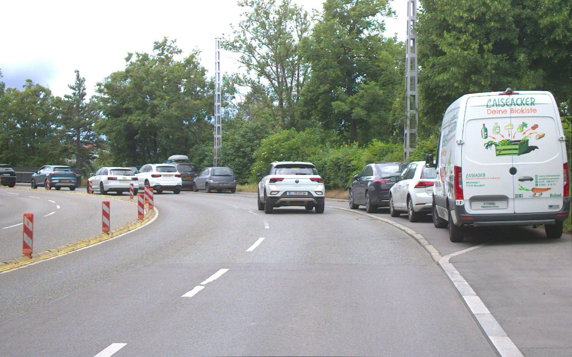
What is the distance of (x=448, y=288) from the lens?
12.5 meters

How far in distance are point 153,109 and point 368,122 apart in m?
19.2

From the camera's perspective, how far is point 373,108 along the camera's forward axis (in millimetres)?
50065

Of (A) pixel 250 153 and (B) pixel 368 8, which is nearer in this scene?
(B) pixel 368 8

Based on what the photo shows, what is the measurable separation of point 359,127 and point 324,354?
1734 inches

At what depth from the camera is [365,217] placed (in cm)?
2829

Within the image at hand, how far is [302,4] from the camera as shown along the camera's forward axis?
222 feet

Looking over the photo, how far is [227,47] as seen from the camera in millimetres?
61303

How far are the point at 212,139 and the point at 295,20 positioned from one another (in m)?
9.44

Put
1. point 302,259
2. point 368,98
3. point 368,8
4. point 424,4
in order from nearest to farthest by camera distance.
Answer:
point 302,259 → point 424,4 → point 368,98 → point 368,8

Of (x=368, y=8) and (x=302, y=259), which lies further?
(x=368, y=8)

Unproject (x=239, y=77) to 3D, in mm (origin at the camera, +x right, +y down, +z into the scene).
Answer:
(-3122, -6892, 72444)

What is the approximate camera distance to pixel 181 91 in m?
65.0

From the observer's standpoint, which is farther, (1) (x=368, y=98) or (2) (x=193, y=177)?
(2) (x=193, y=177)

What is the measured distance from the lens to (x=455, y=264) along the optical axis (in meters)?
15.0

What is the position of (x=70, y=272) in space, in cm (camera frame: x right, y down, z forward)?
(-296, 135, 1409)

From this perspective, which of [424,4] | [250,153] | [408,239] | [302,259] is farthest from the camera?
[250,153]

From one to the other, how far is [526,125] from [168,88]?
52260mm

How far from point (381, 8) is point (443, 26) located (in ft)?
54.5

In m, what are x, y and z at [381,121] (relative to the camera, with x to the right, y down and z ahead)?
(4.60, -2.50, 48.13)

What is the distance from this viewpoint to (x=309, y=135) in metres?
58.0

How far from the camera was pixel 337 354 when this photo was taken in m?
8.11

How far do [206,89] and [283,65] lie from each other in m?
5.48
